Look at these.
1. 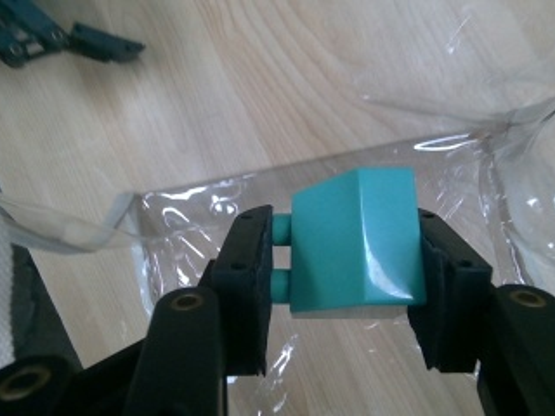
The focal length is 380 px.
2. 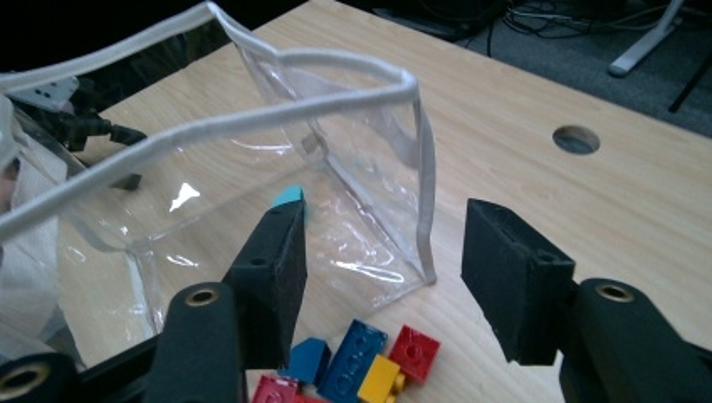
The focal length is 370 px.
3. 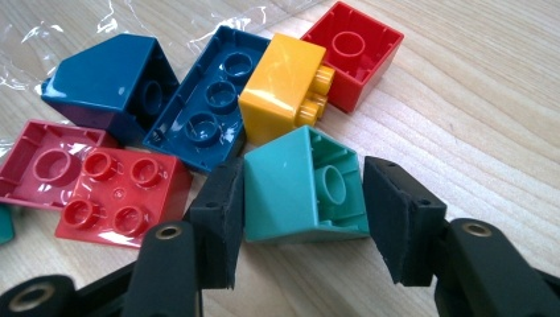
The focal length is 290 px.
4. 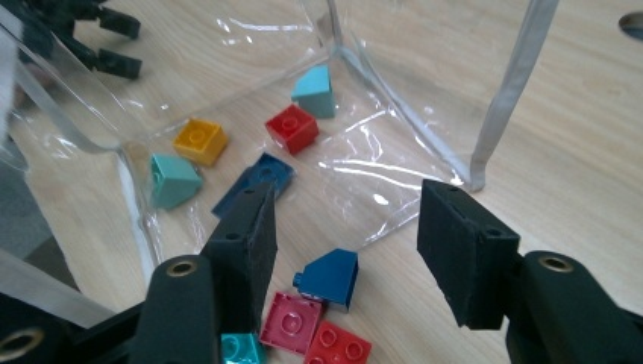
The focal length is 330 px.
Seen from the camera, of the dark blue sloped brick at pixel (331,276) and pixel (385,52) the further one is pixel (385,52).
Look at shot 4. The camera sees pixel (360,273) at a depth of 22.3 cm.
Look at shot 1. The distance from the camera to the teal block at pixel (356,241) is 8.3 cm.
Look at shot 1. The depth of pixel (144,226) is 25.3 cm.
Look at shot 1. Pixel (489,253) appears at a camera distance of 22.8 cm.
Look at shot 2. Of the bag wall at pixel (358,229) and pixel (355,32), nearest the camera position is the bag wall at pixel (358,229).
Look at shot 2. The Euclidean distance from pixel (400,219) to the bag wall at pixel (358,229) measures 4.4 cm.
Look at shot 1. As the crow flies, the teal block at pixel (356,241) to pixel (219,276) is 3.1 cm.
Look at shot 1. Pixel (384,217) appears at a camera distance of 8.4 cm.
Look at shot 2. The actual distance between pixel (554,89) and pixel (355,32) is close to 32.5 cm.
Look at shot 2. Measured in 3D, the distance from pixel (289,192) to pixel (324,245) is 6.5 cm.
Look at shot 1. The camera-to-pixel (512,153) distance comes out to 22.7 cm.
